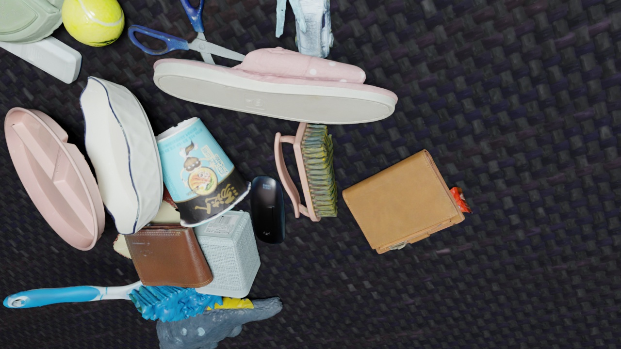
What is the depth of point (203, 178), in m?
0.546
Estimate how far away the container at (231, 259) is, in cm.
69.9
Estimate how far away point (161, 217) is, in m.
0.666
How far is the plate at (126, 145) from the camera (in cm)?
58.4
